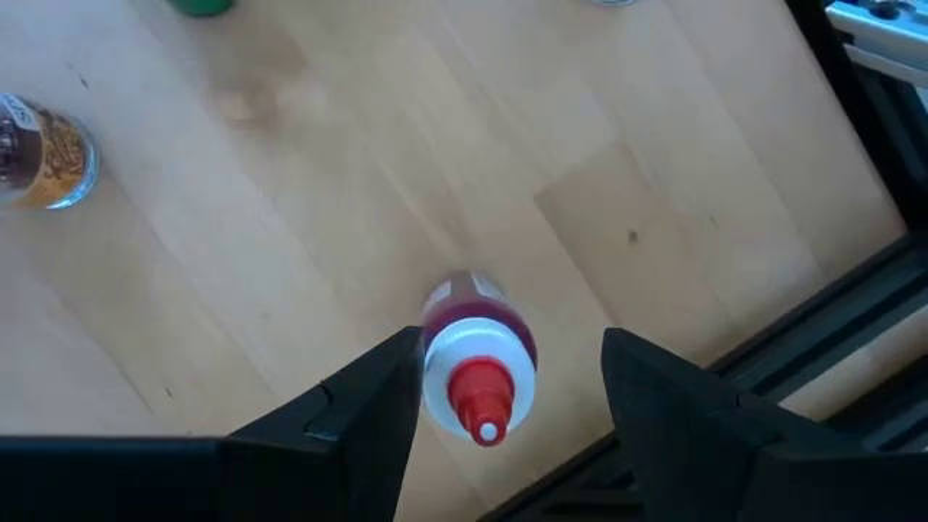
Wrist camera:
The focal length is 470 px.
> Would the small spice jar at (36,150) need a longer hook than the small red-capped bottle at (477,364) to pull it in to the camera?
Yes.
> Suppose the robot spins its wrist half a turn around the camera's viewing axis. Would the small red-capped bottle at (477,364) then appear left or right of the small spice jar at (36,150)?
Left.
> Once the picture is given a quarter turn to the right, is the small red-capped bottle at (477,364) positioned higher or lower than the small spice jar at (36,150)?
Lower.
